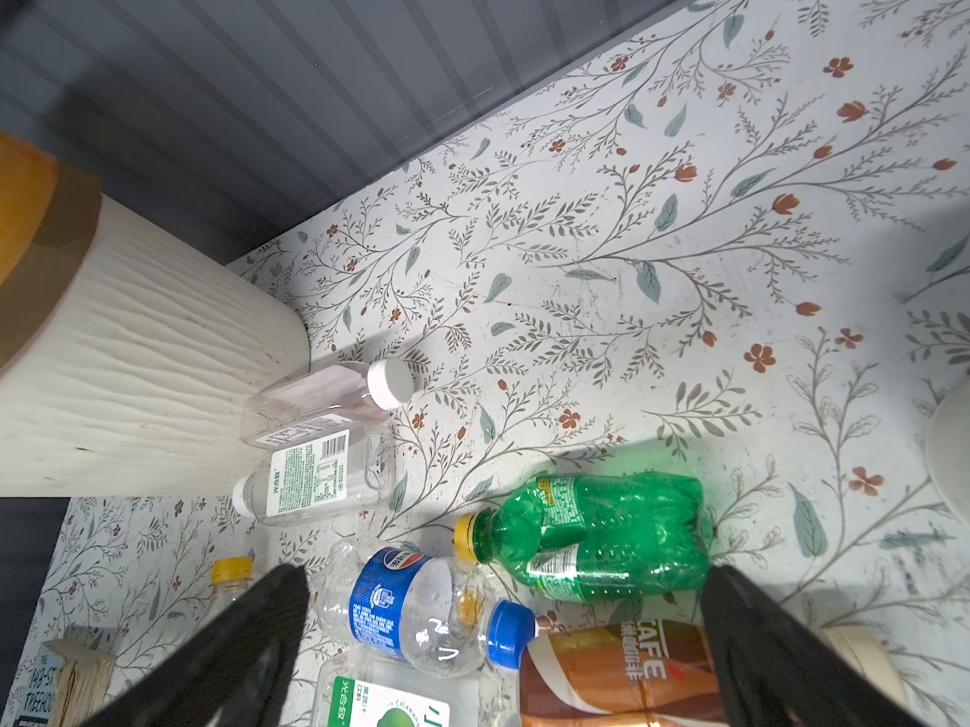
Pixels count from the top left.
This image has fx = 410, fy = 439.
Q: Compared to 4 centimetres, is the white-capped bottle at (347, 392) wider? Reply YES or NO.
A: YES
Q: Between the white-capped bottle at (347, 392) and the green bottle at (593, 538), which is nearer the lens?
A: the green bottle
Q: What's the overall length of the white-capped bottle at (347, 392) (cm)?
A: 16.1 centimetres
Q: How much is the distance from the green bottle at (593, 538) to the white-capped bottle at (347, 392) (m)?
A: 0.222 metres
